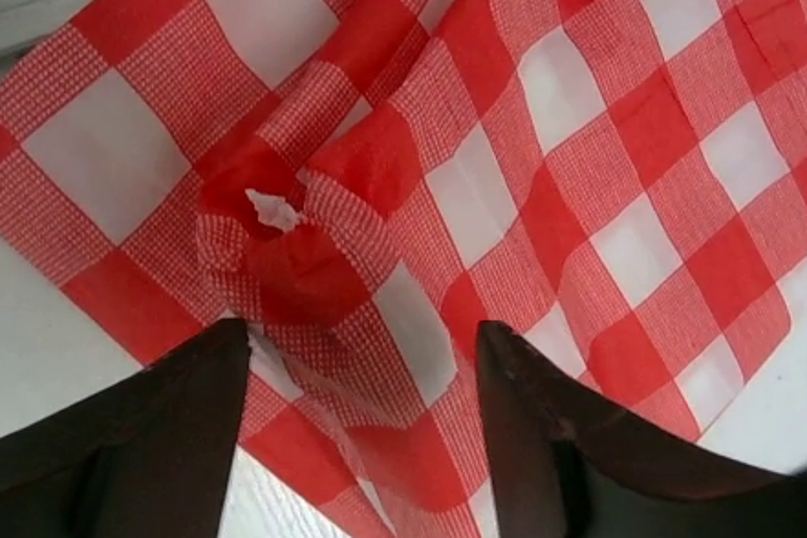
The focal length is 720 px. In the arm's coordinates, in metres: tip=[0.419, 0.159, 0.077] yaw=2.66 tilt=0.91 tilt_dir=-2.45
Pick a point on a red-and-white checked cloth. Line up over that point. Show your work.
Red-and-white checked cloth: at (535, 68)
Going straight down, the gripper lands at: (371, 335)
Offset right in the image: about 0.074 m
Offset up in the image: about 0.068 m
Image right, in the arm's axes = (cos(yaw), sin(yaw)) = (cos(2.66), sin(2.66)) = (-0.886, 0.463)
Image up, in the arm's axes = (-sin(yaw), cos(yaw)) = (-0.463, -0.886)
Move = offset right * image right + offset up * image up = 0.074 * (-0.886, 0.463) + 0.068 * (-0.463, -0.886) = (-0.097, -0.026) m
Goal = tip + move = (0.419, 0.159) + (-0.097, -0.026) = (0.322, 0.133) m
Distance to move = sqrt((-0.097)^2 + (-0.026)^2) = 0.100 m
Already lined up (within 0.02 m)? 0.100 >= 0.02, so no
